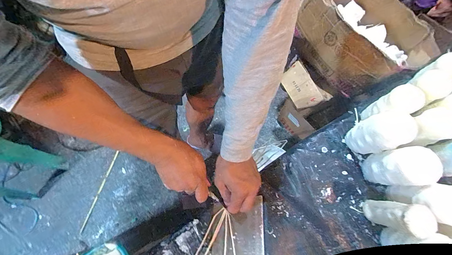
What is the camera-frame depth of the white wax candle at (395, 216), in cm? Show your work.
Edge pixels: (362, 202), (438, 227)
True size parallel to the image plane ≈ 13.7 cm
Size in pixels = √((438 - 362)² + (227 - 202)²) = 80 px
Focal length ≈ 210 px
Depth = focal length · true size / size in pixels = 210 · 13.7 / 80 = 36.0 cm
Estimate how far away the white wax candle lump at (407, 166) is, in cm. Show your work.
Edge pixels: (360, 165), (442, 166)
True size parallel to the image plane ≈ 14.6 cm
Size in pixels = √((442 - 360)² + (166 - 165)²) = 82 px
Depth = focal length · true size / size in pixels = 210 · 14.6 / 82 = 37.4 cm
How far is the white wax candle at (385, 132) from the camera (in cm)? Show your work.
Edge pixels: (344, 141), (417, 123)
True size parallel to the image plane ≈ 14.3 cm
Size in pixels = √((417 - 344)² + (141 - 123)²) = 75 px
Depth = focal length · true size / size in pixels = 210 · 14.3 / 75 = 40.0 cm
